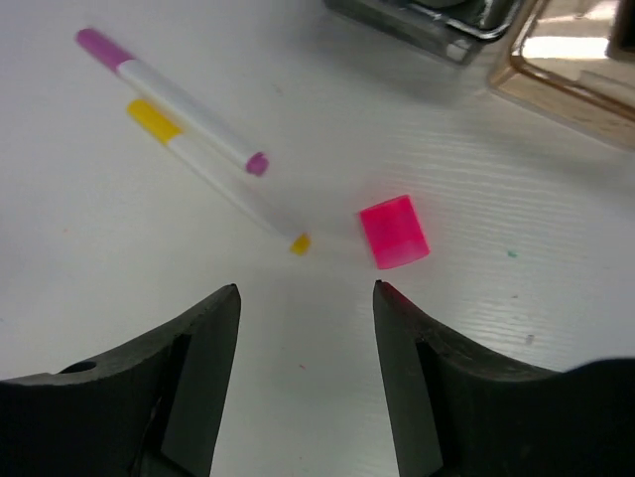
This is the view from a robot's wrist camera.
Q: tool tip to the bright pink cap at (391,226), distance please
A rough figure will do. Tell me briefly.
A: 64 mm in a straight line.
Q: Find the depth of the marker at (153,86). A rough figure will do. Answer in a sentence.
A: Its depth is about 207 mm.
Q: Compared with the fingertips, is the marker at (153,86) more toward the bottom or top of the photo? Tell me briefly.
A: The marker at (153,86) is nearer the top of the photo than the fingertips.
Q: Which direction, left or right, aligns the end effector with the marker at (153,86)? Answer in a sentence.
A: The answer is left.
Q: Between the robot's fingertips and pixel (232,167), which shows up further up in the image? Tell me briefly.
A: In the image, pixel (232,167) appears further up.
